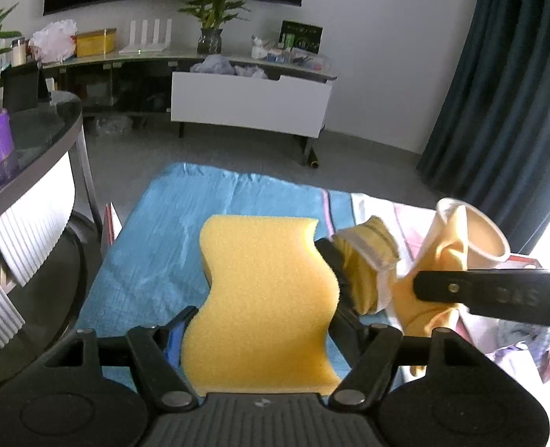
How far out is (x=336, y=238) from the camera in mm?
236

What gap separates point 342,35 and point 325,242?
1.232 meters

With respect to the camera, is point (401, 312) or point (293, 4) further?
point (293, 4)

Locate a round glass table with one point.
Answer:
(31, 146)

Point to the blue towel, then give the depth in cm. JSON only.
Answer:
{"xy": [172, 236], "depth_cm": 26.5}

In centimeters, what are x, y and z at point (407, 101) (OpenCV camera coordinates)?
(66.7, -62.6, 127.7)

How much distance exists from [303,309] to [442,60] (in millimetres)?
1541

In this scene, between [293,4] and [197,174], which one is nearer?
[197,174]

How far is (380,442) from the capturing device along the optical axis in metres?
0.044

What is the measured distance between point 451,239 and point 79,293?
663mm

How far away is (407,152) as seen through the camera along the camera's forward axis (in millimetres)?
1458

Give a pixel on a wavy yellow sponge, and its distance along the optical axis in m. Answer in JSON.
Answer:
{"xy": [266, 275], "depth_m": 0.120}

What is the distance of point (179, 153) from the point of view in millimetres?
1084

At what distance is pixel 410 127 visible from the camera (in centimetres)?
137.3

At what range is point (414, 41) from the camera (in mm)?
1066

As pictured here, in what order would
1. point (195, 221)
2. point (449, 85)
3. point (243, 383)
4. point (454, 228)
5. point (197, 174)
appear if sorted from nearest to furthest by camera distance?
1. point (243, 383)
2. point (454, 228)
3. point (195, 221)
4. point (197, 174)
5. point (449, 85)

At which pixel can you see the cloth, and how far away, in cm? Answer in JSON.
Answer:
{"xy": [418, 306], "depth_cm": 15.2}

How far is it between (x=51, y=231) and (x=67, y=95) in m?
0.297

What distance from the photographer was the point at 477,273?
0.133 meters

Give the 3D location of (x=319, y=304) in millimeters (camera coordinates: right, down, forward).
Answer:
(18, 32, 113)

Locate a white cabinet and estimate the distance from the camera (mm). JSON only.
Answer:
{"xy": [250, 103], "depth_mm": 910}

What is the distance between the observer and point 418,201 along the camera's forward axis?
3.771ft
